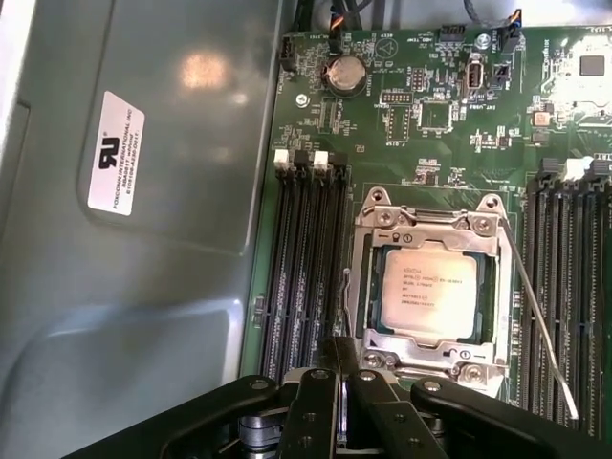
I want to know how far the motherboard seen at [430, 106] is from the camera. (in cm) 19.8 centimetres
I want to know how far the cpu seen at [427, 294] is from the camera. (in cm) 17.8 centimetres
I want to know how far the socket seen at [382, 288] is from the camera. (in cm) 18.3 centimetres
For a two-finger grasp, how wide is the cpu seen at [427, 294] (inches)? 1.7 inches
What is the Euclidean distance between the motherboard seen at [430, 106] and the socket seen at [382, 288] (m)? 0.099 metres
